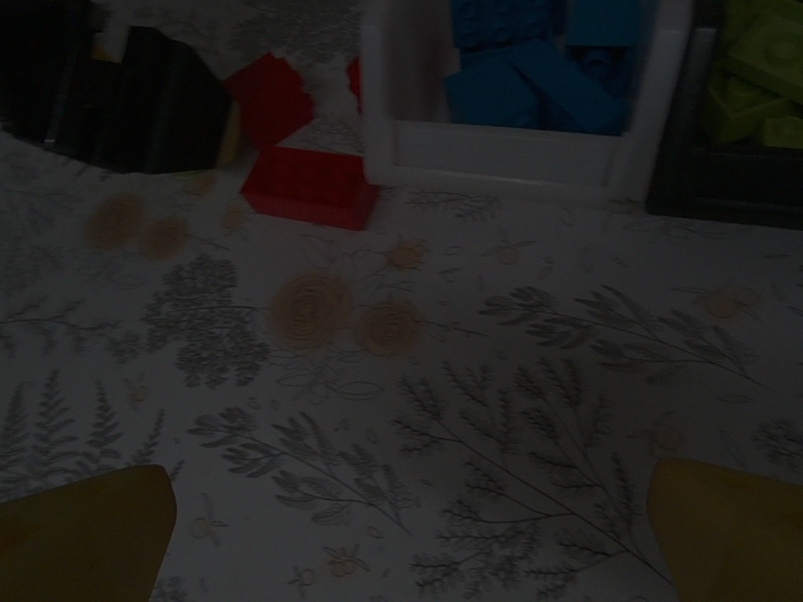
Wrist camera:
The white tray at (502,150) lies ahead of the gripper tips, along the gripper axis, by 140 mm.
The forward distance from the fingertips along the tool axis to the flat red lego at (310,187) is 173 mm.
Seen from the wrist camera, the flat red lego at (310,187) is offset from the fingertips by 47 mm left.
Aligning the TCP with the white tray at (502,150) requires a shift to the right.
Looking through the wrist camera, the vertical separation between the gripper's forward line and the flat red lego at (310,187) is 20 mm up.
